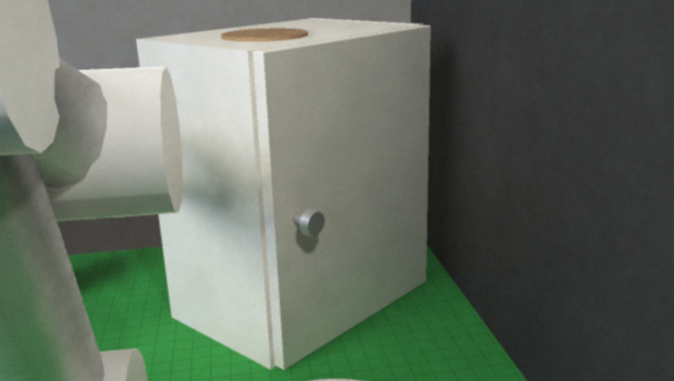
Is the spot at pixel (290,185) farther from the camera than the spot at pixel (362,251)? no
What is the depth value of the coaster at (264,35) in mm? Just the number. 690
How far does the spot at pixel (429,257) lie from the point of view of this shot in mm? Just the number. 962
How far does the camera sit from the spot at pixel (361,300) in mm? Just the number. 785
